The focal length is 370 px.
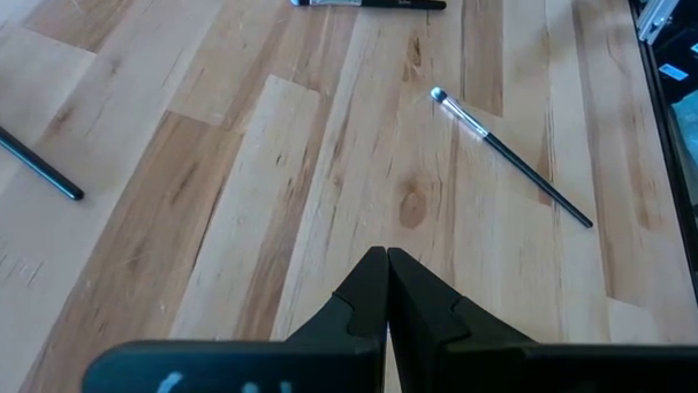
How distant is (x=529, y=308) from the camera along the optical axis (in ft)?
0.752

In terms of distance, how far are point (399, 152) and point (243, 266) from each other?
0.121 m

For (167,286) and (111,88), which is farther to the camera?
(111,88)

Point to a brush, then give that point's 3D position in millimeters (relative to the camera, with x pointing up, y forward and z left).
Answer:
(517, 161), at (25, 270, -124)

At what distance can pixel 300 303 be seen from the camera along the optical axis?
0.187 metres

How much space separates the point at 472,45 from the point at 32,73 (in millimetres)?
296

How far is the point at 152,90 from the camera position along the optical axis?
207mm

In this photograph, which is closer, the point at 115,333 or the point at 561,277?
the point at 115,333

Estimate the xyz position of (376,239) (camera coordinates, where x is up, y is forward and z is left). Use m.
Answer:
(-0.025, 0.215, -0.016)

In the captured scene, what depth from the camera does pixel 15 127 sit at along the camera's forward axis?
17.8 cm

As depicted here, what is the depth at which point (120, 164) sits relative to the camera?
0.612 ft

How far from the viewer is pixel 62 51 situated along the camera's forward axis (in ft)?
0.655

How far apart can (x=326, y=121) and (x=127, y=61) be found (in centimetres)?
11.5

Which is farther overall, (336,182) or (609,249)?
(609,249)

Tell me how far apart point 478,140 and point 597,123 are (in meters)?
0.138

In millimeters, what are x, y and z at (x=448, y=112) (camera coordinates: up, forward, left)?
(61, 272, -73)

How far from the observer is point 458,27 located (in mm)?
314

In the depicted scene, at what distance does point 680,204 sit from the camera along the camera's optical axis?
318 millimetres
